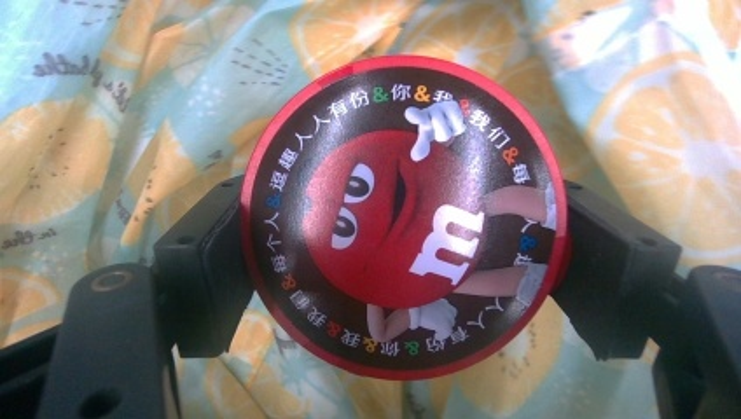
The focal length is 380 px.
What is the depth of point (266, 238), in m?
0.084
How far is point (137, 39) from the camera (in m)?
0.127
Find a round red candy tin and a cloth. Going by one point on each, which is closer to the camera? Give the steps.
Round red candy tin: pixel (404, 198), depth ≈ 7.9 cm
Cloth: pixel (147, 82), depth ≈ 14.0 cm
Compare the depths: 7.9 < 14.0
Closer to the camera: round red candy tin
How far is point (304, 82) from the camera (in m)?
0.129
